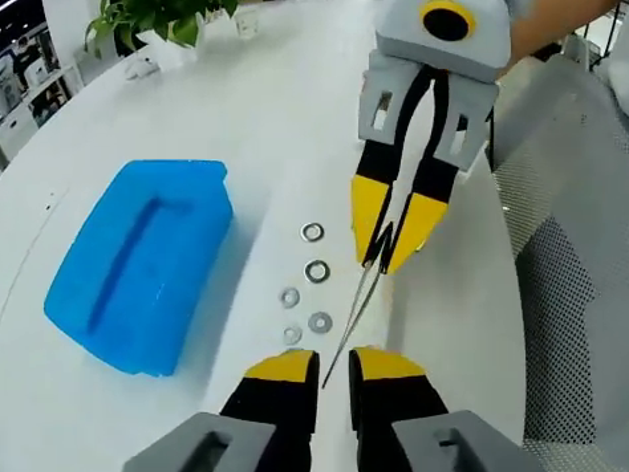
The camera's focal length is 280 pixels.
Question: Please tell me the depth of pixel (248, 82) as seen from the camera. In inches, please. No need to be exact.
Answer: 17 inches.

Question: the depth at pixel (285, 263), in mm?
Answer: 216 millimeters.

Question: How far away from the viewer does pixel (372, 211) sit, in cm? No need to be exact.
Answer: 15 centimeters.

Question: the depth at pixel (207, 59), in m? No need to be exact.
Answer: 0.54 meters.

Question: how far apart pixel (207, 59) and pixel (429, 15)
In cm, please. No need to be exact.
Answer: 64 centimeters.

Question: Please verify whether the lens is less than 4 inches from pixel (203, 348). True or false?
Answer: False.

